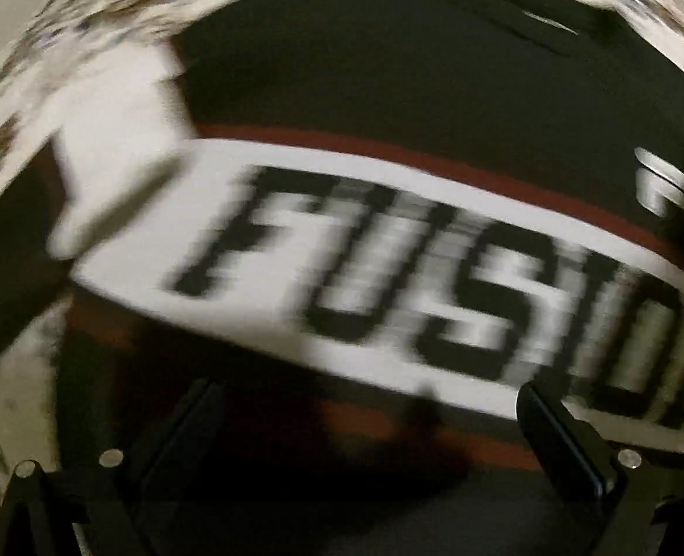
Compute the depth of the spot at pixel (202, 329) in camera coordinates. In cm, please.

~20.3 centimetres

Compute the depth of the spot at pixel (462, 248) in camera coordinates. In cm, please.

~20.7 centimetres

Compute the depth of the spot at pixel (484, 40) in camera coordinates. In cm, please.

~26.0 centimetres

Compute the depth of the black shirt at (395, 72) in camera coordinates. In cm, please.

~25.0 centimetres

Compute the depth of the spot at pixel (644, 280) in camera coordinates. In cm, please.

~19.2 centimetres

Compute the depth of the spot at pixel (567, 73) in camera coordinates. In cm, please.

~24.7 centimetres

